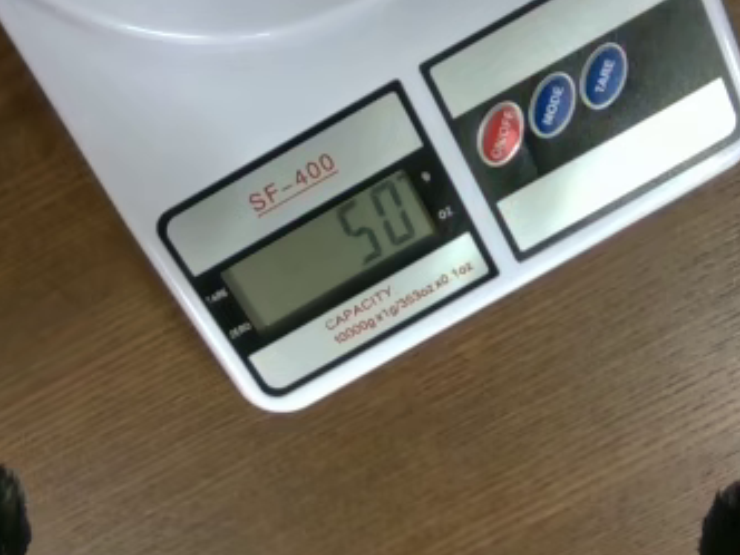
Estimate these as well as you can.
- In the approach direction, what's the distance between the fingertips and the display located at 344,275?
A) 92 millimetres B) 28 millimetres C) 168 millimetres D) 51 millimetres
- A)
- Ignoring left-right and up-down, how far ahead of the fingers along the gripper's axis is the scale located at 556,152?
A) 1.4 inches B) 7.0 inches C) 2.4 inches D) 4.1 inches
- D)
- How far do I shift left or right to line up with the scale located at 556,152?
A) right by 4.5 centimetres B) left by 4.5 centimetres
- A)
